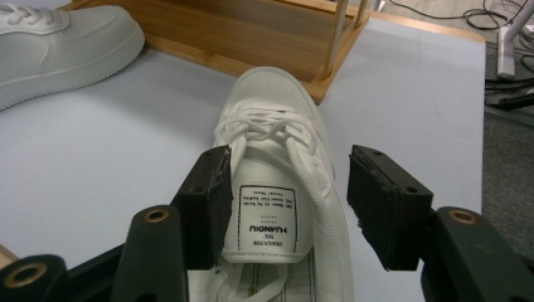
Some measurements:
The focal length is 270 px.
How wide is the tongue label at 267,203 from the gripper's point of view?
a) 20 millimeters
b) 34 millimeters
b
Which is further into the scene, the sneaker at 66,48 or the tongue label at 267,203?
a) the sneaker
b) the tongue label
a
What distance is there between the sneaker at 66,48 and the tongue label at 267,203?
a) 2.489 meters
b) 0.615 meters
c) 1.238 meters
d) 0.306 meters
d
